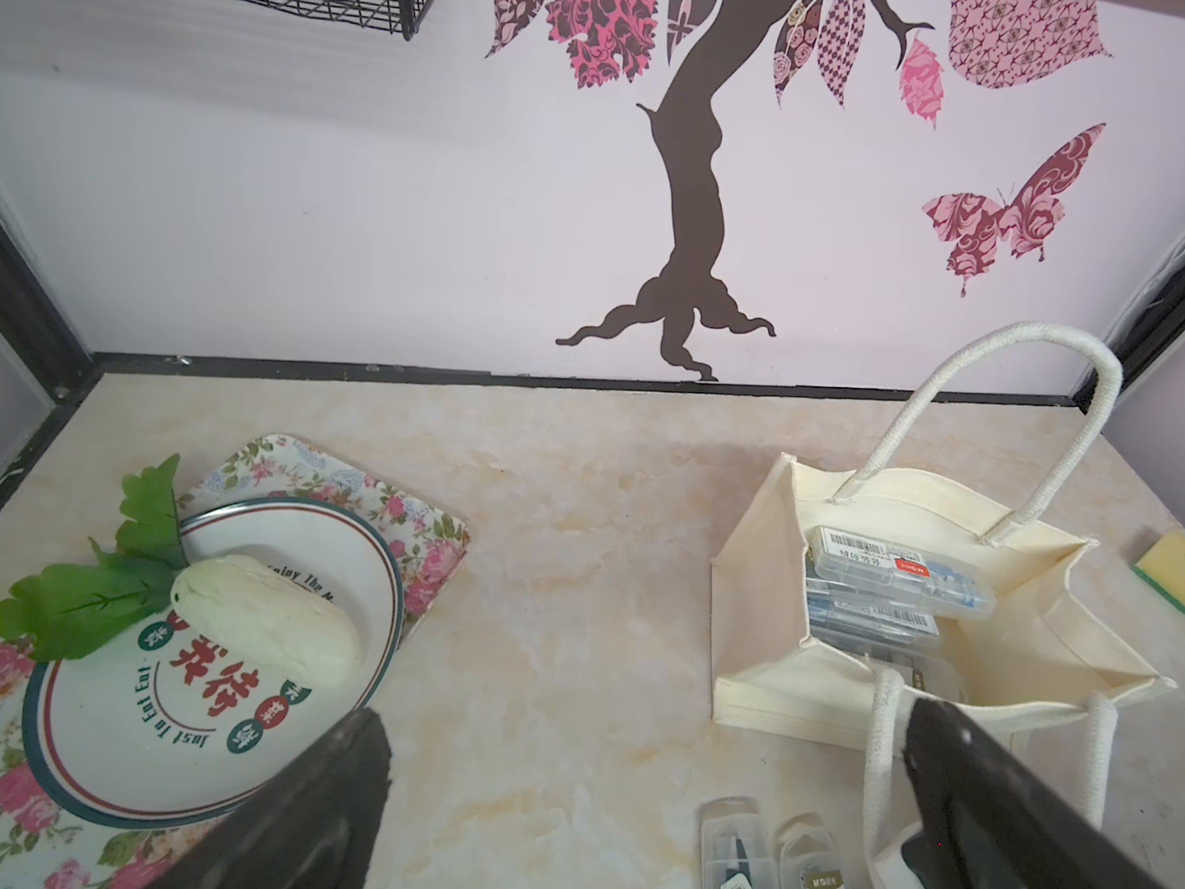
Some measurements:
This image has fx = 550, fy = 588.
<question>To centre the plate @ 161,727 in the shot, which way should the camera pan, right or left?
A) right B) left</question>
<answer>B</answer>
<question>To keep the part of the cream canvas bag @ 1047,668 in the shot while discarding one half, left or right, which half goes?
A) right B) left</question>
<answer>B</answer>
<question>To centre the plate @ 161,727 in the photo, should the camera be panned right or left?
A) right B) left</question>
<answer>B</answer>
